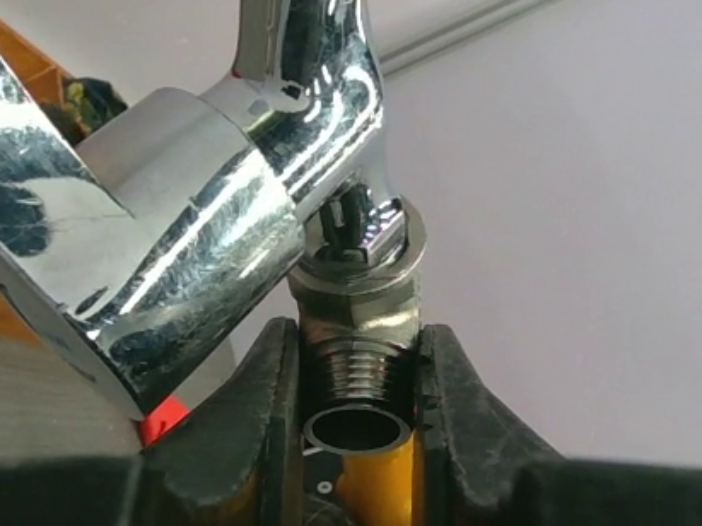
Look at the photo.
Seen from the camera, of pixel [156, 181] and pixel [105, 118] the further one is pixel [105, 118].
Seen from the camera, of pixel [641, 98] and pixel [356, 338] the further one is pixel [641, 98].
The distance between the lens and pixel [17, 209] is 10cm.
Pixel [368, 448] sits 13cm from the camera.
